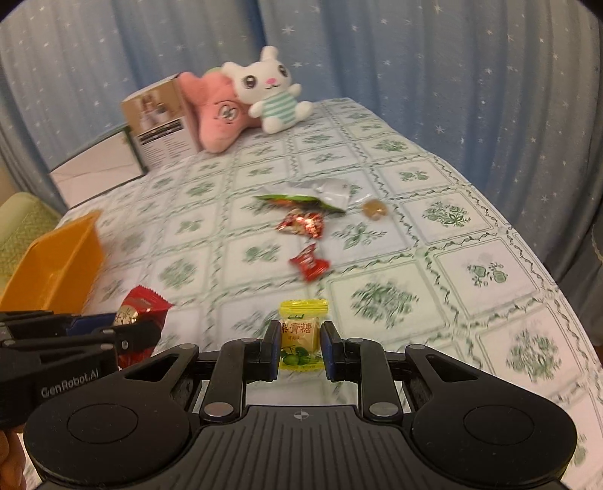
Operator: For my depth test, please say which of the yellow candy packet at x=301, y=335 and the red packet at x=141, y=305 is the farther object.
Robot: The red packet is farther.
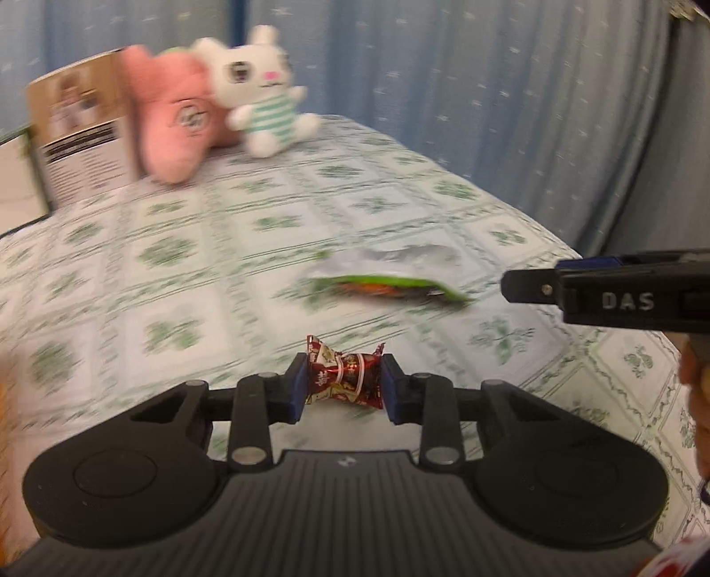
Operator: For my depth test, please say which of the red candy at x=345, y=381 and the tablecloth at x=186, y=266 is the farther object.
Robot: The tablecloth is farther.
